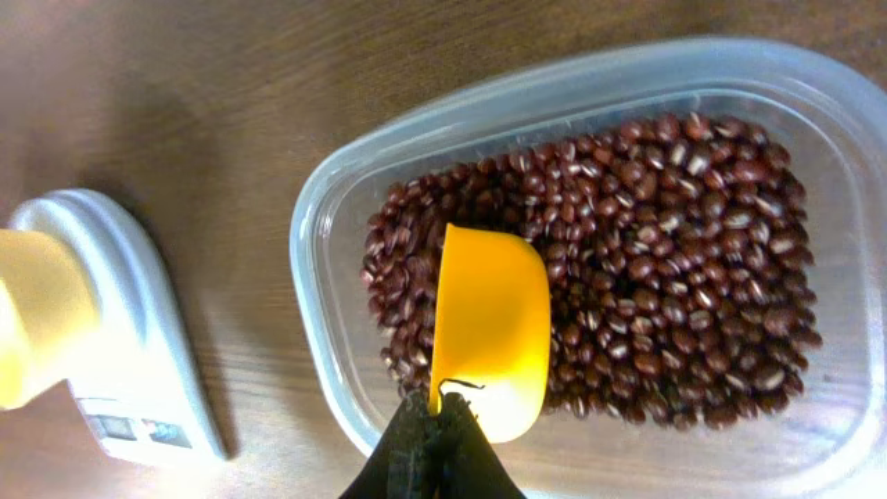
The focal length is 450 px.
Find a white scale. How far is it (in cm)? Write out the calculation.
Pixel: (140, 399)
Endpoints: (66, 190), (168, 465)
Size in the image = sqrt((168 - 66)^2 + (465 - 190)^2) = 293 px
Physical size ≈ 21.9 cm
Distance from the camera = focal length * physical size / size in the image = 450 * 21.9 / 293 = 33.6 cm
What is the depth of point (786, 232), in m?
0.12
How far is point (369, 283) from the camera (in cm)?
17.1
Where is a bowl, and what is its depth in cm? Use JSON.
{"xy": [805, 452], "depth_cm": 16.2}
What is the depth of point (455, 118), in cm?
11.8
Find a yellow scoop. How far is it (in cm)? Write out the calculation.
Pixel: (494, 313)
Endpoints: (436, 330), (549, 340)
Size in the image = sqrt((549 - 436)^2 + (340 - 330)^2) = 113 px
Physical size ≈ 3.1 cm
Distance from the camera = focal length * physical size / size in the image = 450 * 3.1 / 113 = 12.3 cm
